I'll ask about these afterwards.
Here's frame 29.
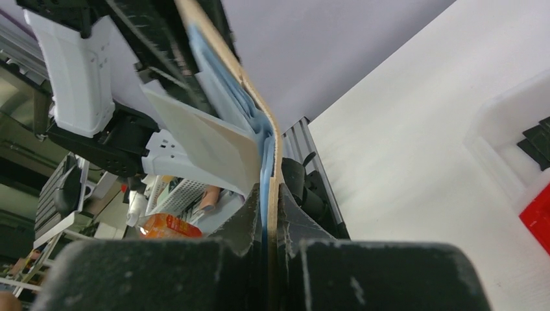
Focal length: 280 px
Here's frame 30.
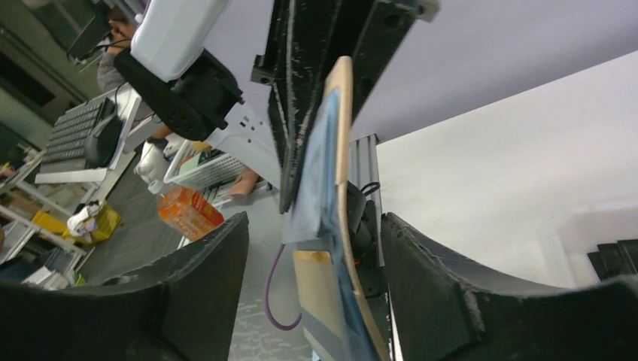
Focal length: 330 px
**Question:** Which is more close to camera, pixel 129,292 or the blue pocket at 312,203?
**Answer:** Pixel 129,292

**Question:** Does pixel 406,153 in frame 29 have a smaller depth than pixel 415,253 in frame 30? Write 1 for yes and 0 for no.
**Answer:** 0

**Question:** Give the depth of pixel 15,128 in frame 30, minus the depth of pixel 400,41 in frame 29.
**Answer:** 3460 mm

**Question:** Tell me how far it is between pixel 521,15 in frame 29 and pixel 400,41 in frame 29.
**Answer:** 235 mm

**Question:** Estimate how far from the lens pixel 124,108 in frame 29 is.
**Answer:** 434 mm

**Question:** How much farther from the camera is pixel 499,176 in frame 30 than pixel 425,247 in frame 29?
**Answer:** 512 mm

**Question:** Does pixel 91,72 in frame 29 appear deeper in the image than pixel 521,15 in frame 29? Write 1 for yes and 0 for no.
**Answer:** 0

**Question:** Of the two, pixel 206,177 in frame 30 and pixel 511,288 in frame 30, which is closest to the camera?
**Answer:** Pixel 511,288 in frame 30

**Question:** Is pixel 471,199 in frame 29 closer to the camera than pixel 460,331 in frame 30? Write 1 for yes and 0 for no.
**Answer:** 0

